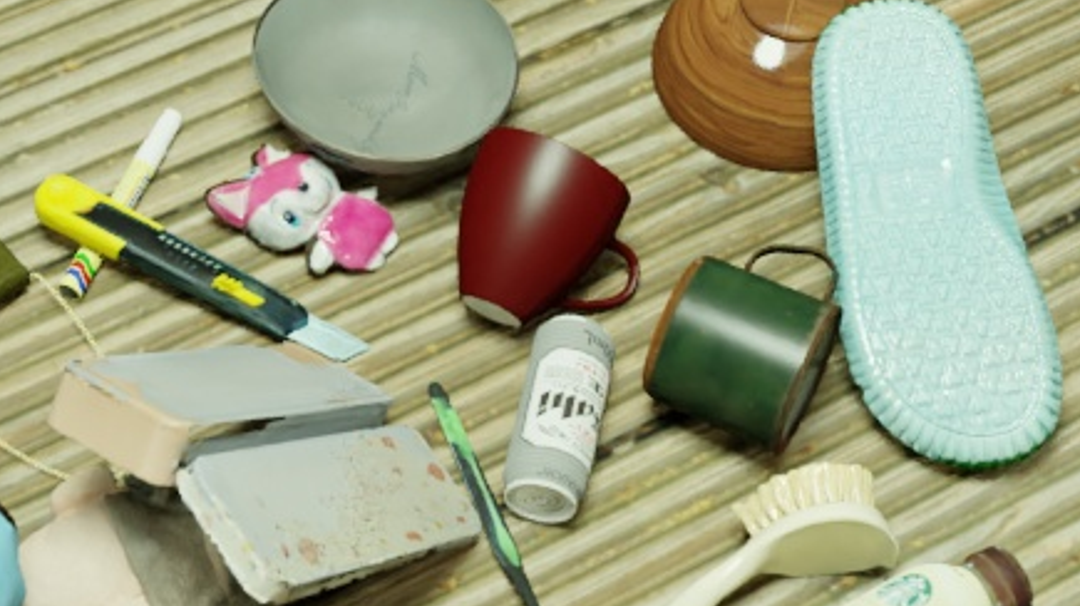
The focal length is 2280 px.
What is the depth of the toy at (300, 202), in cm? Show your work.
Opposite edges: (222, 182), (379, 268)
Actual span ≈ 9.8 cm
Apparent span = √((379 - 222)² + (268 - 182)²) = 179 px
Distance from the camera = focal length × actual span / apparent span = 2280 × 9.8 / 179 = 124.8 cm
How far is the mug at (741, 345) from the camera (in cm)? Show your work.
Opposite edges: (658, 320), (817, 385)
Actual span ≈ 9.0 cm
Apparent span = √((817 - 658)² + (385 - 320)²) = 172 px
Distance from the camera = focal length × actual span / apparent span = 2280 × 9.0 / 172 = 119.3 cm
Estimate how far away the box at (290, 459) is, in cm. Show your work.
Opposite edges: (53, 400), (477, 535)
Actual span ≈ 21.4 cm
Apparent span = √((477 - 53)² + (535 - 400)²) = 445 px
Distance from the camera = focal length × actual span / apparent span = 2280 × 21.4 / 445 = 109.6 cm
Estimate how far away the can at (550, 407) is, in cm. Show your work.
Opposite edges: (583, 316), (535, 522)
Actual span ≈ 11.1 cm
Apparent span = √((583 - 535)² + (522 - 316)²) = 212 px
Distance from the camera = focal length × actual span / apparent span = 2280 × 11.1 / 212 = 119.4 cm
